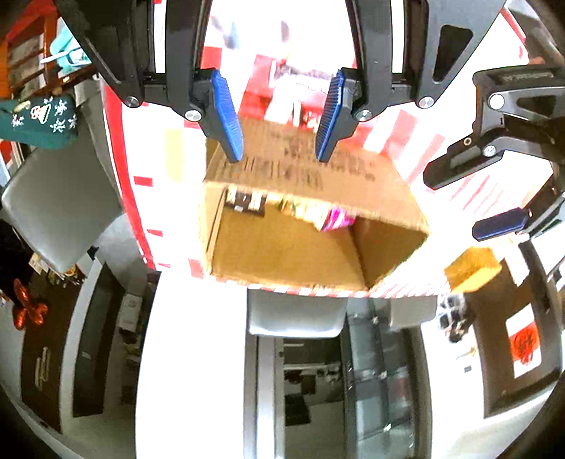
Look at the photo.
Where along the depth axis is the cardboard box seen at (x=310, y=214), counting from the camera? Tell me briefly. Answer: Roughly 0.317 meters from the viewpoint.
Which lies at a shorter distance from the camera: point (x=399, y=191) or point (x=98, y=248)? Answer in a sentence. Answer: Point (x=399, y=191) is closer to the camera.
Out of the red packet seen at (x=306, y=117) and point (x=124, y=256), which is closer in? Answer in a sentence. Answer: The red packet seen at (x=306, y=117) is nearer the lens.
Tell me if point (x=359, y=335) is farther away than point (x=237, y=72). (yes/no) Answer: Yes
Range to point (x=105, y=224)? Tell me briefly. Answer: Maybe 0.576 meters.
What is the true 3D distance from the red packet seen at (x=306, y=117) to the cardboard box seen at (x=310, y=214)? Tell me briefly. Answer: Estimated: 0.139 meters.
